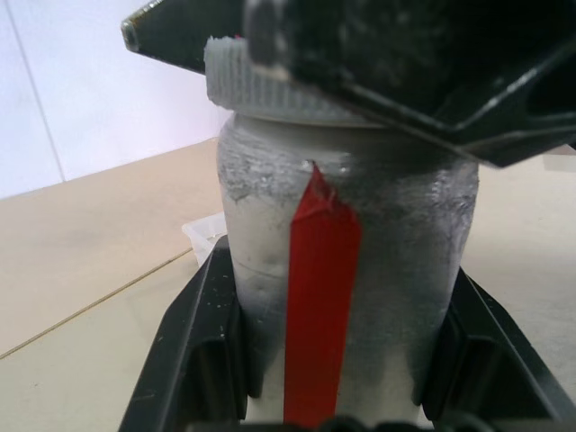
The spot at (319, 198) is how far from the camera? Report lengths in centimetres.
5.2

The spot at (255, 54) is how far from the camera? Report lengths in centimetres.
5.1

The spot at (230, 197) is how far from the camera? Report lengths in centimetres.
5.8

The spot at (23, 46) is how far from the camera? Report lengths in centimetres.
48.5

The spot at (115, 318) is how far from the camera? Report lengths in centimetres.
22.7

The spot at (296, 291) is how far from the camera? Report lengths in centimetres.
5.5

